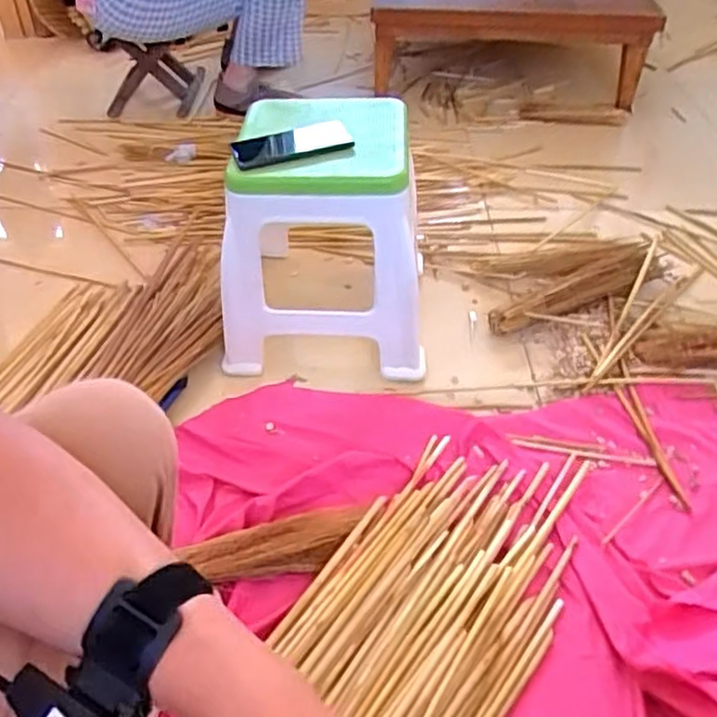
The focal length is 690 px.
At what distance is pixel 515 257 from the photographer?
1298 mm

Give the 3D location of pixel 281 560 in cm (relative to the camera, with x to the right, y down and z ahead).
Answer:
(-9.3, 23.9, 83.3)

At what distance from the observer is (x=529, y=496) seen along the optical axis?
3.017 feet

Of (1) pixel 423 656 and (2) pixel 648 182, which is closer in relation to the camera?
(1) pixel 423 656

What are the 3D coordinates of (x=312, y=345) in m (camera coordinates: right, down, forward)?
(-0.073, -0.021, 1.065)

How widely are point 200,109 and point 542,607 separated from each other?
5.438ft

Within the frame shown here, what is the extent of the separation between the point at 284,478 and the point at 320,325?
245 mm

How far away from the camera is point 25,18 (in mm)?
2186

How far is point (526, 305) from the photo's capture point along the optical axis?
1.152m

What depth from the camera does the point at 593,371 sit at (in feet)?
3.541

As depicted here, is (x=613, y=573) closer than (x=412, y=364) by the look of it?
Yes

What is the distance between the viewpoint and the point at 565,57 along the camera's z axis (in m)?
1.820

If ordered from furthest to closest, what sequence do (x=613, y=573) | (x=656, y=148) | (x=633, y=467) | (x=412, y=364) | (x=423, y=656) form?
(x=656, y=148) > (x=412, y=364) > (x=633, y=467) > (x=613, y=573) > (x=423, y=656)

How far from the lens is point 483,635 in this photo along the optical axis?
785 millimetres

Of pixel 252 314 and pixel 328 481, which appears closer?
pixel 328 481

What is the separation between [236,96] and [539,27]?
80.6 cm

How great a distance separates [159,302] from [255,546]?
1.560 feet

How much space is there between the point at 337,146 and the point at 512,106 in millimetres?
1066

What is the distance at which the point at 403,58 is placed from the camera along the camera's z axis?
2073 mm

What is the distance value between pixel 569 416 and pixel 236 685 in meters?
0.809

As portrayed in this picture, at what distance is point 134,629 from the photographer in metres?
0.303

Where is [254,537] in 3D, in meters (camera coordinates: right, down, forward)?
(-0.126, 0.213, 0.835)

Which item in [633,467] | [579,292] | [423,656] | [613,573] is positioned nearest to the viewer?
[423,656]
